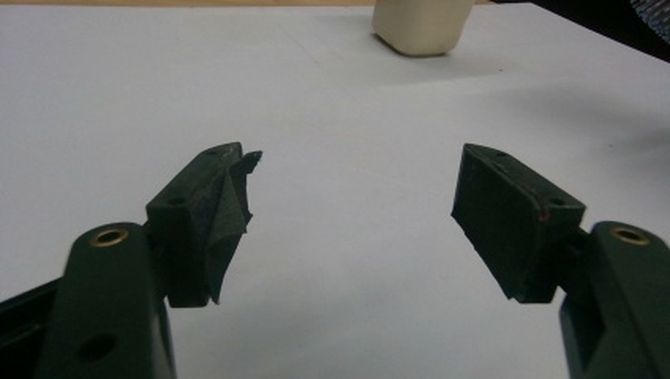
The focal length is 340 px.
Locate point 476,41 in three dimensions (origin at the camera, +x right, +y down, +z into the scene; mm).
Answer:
(183, -192, 443)

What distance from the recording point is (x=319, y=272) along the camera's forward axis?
6.32 inches

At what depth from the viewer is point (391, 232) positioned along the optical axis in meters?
0.185

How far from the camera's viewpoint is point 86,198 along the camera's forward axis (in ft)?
0.557

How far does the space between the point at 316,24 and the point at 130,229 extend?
384 mm

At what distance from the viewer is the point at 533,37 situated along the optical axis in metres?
0.496

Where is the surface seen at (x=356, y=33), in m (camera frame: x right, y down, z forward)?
(0.024, -0.180, 0.395)

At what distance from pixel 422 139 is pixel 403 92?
0.236ft

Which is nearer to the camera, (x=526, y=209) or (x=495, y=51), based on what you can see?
(x=526, y=209)

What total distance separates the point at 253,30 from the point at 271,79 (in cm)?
10.8

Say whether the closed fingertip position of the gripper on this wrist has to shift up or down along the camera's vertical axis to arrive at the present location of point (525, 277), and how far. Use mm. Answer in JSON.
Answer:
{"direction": "down", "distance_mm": 25}

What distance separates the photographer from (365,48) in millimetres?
369

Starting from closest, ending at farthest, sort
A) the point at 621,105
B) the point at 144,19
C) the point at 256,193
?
1. the point at 256,193
2. the point at 144,19
3. the point at 621,105

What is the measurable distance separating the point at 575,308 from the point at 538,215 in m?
0.020

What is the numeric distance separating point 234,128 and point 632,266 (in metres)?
0.215

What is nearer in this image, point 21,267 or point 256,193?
point 21,267

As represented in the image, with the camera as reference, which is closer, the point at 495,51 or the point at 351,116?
the point at 351,116

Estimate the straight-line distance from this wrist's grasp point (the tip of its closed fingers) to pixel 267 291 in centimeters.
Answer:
7.3

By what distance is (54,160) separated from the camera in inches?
7.25

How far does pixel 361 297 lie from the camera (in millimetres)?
154

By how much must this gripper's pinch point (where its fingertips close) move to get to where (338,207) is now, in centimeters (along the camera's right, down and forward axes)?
(-0.3, 1.5, 8.5)

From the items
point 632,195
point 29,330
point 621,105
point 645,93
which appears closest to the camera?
point 29,330

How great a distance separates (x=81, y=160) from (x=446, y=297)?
8.07 inches

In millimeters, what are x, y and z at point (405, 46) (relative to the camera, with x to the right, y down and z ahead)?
(72, -148, 354)

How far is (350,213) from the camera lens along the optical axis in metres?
0.191

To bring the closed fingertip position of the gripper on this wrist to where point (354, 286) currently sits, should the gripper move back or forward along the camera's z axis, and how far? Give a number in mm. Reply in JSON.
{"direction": "forward", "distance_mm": 50}

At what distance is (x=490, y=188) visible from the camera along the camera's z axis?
9.1 centimetres
